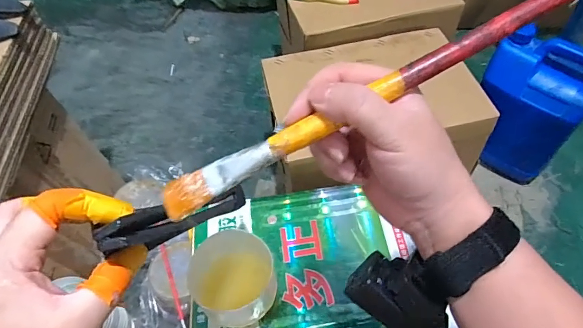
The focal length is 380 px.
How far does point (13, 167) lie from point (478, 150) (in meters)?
0.695

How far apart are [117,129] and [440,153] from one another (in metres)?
0.919

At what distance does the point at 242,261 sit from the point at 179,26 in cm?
92.4

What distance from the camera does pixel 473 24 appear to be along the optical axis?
0.994 m

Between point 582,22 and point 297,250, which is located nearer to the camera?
point 297,250

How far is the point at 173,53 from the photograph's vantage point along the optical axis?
113.0cm

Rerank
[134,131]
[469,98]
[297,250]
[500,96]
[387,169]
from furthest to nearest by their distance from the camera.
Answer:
[134,131], [500,96], [469,98], [297,250], [387,169]

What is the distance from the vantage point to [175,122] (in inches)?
37.06

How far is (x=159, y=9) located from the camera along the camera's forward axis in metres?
1.260

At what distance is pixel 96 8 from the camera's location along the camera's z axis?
50.62 inches

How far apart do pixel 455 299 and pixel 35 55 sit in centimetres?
62.5

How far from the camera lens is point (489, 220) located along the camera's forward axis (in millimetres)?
208

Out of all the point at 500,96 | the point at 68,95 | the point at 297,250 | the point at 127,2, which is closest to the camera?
the point at 297,250

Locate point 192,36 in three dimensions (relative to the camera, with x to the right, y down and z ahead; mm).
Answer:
(-281, -370, 1153)

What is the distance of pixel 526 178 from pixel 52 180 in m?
0.855

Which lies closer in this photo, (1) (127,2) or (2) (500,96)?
(2) (500,96)

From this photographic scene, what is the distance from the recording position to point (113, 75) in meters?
1.083

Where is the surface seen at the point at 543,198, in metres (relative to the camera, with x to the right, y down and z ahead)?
(0.534, 0.073, 0.770)

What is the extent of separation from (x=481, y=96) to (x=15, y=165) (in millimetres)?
678

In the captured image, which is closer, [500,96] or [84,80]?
[500,96]

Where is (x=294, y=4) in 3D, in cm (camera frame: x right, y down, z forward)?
(1.0, -32.2, 78.4)

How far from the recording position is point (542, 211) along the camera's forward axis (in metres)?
0.759

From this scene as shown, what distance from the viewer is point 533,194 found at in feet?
2.539
